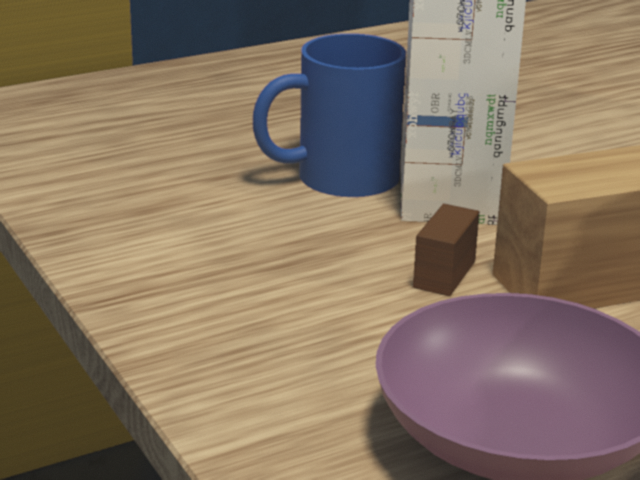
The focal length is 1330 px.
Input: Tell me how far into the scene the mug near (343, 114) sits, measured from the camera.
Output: approx. 867 millimetres
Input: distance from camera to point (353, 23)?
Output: approx. 3228 millimetres
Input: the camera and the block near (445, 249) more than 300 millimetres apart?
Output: yes
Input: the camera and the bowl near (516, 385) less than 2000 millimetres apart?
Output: yes
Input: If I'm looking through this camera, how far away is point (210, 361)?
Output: approx. 713 millimetres
